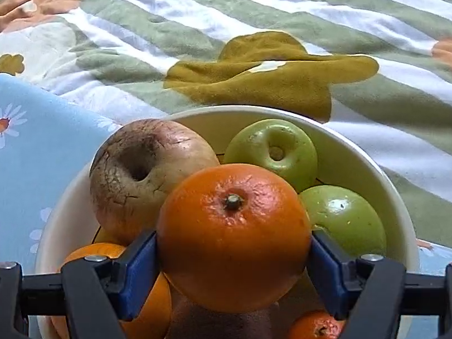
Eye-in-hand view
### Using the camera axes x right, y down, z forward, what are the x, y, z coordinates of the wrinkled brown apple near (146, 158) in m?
(-0.041, 0.008, 0.202)

